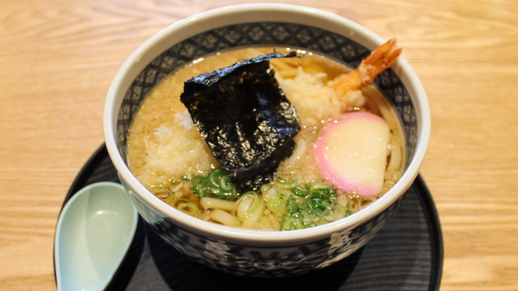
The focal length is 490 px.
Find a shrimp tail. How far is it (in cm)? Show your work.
Location: (369, 68)
Opposite edges: (338, 93), (401, 48)
Size in pixels = sqrt((401 - 338)^2 + (93 - 48)^2) = 77 px
True size: about 4.1 cm
Depth = focal length * true size / size in pixels = 490 * 4.1 / 77 = 26.1 cm
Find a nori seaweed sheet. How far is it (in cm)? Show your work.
Location: (244, 118)
Opposite edges: (226, 67), (265, 182)
Size in pixels = sqrt((265 - 226)^2 + (182 - 67)^2) = 121 px
True size: about 6.1 cm
Depth = focal length * true size / size in pixels = 490 * 6.1 / 121 = 24.7 cm
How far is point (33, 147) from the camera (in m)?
0.326
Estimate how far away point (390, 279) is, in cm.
26.0
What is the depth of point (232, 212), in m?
0.242
